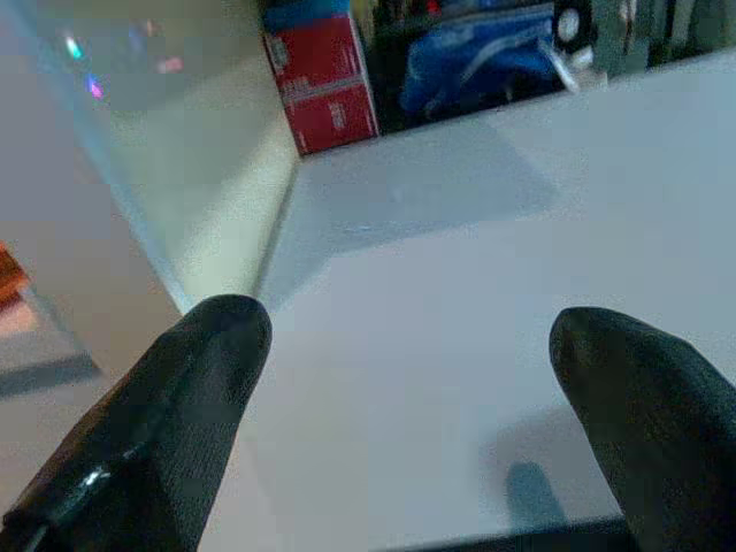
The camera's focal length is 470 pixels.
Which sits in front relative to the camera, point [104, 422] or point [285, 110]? Point [104, 422].
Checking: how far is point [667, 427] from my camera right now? Approximately 6.6 centimetres.
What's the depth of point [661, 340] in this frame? Approximately 7.5 centimetres.
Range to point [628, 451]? Approximately 7.6 centimetres.
